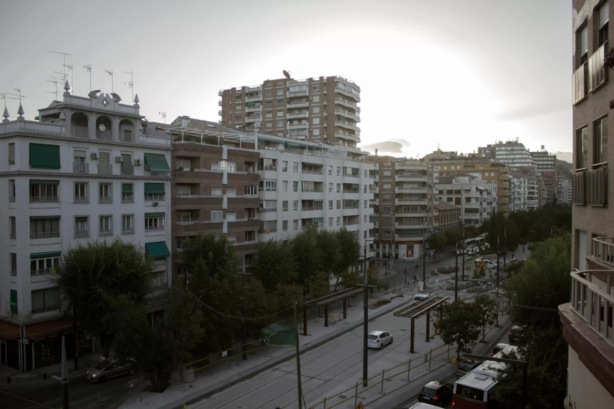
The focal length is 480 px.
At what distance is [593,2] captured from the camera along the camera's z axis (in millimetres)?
13344

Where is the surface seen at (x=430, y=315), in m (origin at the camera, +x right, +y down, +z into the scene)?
(10.09, 9.12, 38.94)

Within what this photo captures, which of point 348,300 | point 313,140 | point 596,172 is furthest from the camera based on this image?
point 313,140

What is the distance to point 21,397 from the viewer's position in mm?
25516

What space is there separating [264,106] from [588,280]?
73704 millimetres

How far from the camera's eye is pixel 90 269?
2916 cm

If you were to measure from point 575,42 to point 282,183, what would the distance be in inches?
1459

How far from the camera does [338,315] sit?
4200 cm

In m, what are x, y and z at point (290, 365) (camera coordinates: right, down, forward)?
(-1.07, 10.21, 30.14)

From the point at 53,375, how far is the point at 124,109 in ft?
62.2

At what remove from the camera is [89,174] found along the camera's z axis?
33.5m

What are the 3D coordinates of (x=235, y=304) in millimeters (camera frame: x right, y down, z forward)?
(-4542, 6375, 30172)

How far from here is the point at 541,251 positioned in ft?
129

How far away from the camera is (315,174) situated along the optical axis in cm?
5516

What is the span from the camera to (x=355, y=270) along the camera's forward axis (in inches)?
2418

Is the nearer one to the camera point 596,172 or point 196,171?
point 596,172

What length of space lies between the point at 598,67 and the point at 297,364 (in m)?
14.8

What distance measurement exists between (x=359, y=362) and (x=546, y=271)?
1291cm

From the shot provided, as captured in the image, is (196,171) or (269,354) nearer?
(269,354)

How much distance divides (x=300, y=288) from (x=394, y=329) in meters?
8.52

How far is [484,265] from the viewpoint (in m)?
64.6

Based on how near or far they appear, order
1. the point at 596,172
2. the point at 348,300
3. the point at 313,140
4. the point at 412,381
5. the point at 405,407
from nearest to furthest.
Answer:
the point at 596,172
the point at 405,407
the point at 412,381
the point at 348,300
the point at 313,140

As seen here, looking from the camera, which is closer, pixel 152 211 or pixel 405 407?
pixel 405 407
